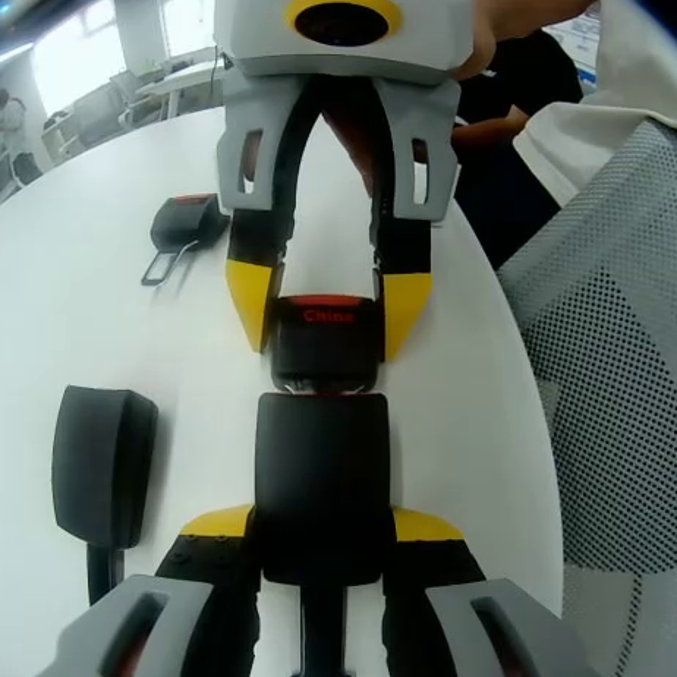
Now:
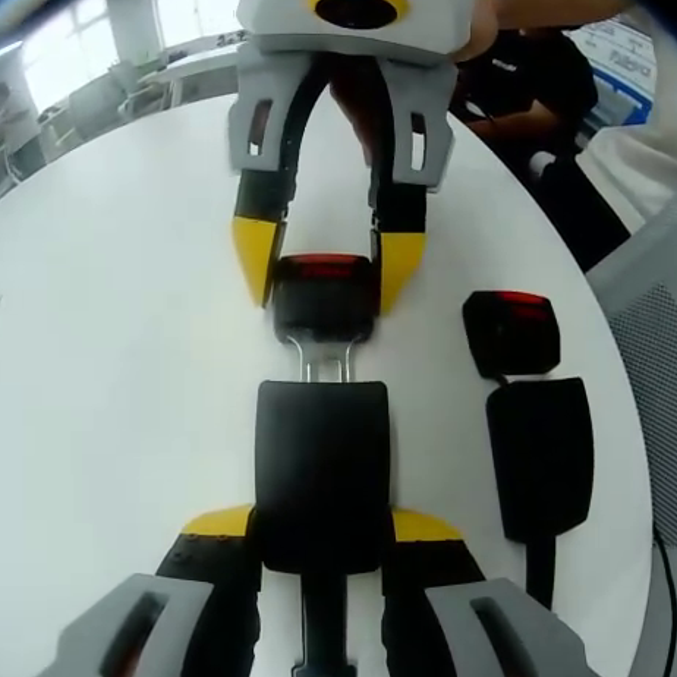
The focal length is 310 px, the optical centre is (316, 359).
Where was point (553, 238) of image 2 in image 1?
[459, 227]
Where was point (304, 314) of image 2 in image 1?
moved
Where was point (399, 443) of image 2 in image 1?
[175, 435]
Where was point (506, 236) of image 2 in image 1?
hidden
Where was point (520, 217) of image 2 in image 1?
hidden
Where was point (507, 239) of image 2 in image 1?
hidden
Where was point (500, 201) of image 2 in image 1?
hidden
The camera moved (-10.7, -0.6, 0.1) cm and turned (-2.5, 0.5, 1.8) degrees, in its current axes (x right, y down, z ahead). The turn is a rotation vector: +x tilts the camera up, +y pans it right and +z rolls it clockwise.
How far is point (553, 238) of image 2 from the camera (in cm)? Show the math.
In image 1: (459, 227)
Lens distortion: too large to triangulate
Depth by eye ≈ 20.2 cm
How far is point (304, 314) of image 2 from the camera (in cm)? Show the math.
In image 1: it moved, so can't triangulate
Depth by eye ≈ 14.2 cm
